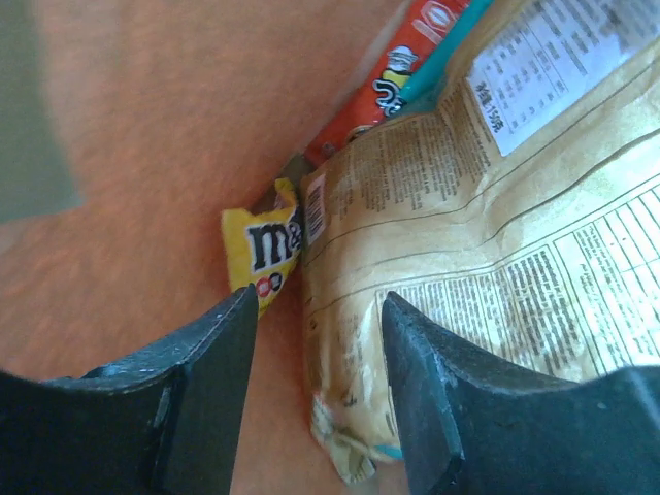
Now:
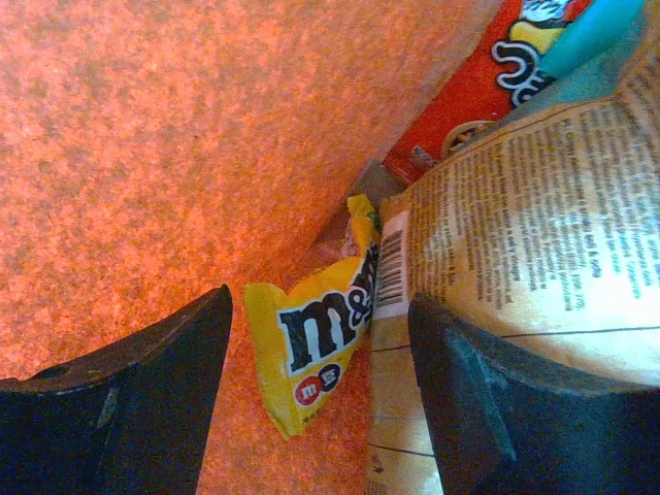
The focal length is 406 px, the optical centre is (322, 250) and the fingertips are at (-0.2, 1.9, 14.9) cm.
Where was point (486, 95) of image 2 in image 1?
[370, 109]
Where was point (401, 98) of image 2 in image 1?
[319, 109]
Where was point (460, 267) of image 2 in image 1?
[356, 196]
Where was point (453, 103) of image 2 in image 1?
[350, 114]
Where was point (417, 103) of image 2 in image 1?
[328, 114]
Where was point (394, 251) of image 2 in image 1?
[316, 198]
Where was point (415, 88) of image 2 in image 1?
[328, 103]
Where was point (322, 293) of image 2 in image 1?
[272, 221]
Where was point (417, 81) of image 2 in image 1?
[329, 100]
